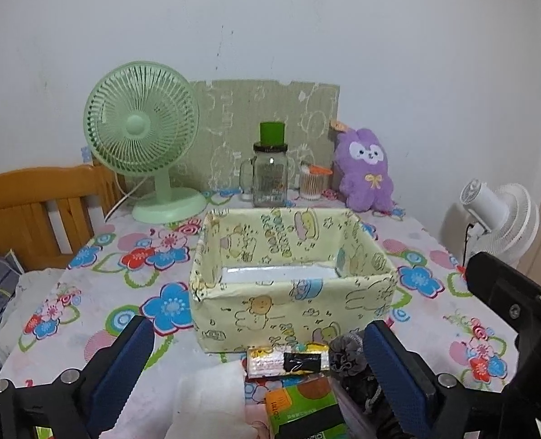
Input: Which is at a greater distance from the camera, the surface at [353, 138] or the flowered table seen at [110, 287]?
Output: The surface at [353, 138].
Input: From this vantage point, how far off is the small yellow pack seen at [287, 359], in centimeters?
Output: Approx. 21.7 cm.
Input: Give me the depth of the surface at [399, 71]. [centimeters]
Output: Approx. 62.4 cm.
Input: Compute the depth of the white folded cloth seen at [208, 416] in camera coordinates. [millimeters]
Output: Approx. 169 mm.
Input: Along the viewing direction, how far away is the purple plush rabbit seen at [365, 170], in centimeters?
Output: Approx. 60.7 cm.
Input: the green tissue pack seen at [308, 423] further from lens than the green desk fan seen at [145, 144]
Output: No.
